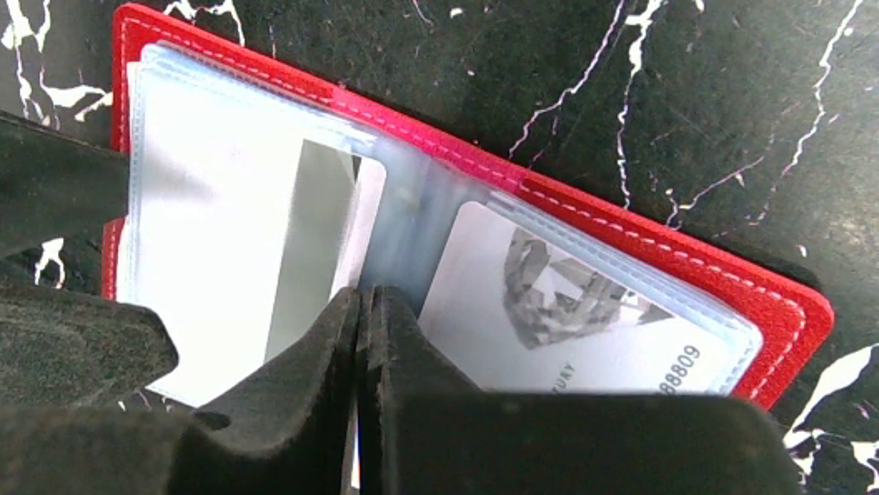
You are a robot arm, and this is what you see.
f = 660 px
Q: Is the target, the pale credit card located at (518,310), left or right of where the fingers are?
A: right
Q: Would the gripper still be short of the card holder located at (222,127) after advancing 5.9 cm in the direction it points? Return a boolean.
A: false
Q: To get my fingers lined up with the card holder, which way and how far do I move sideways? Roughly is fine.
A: left by 3 cm
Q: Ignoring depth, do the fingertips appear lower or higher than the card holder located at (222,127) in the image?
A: lower
